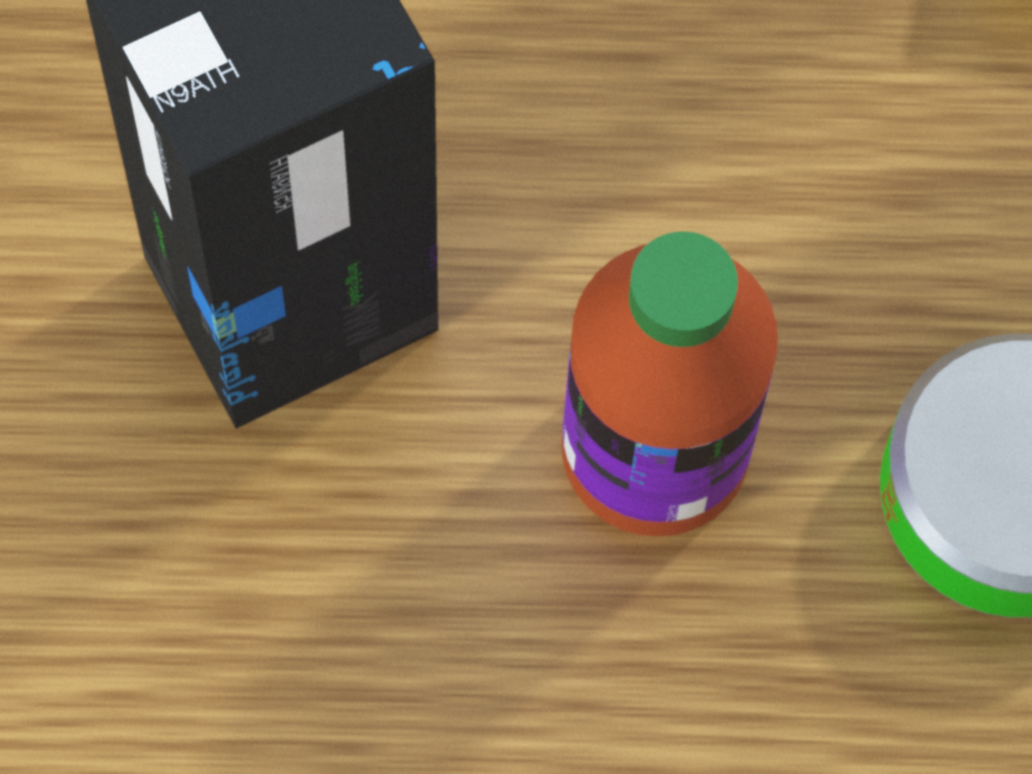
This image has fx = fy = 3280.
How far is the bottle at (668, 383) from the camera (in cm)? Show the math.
Actual size ≈ 5.9 cm
Edges: (568, 372), (766, 394)
Size in the image = √((766 - 568)² + (394 - 372)²) = 199 px
Distance = focal length × actual size / size in the image = 3280 × 5.9 / 199 = 97.2 cm
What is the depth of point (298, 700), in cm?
101.5
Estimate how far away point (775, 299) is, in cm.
106.5
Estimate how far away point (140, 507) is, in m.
1.036
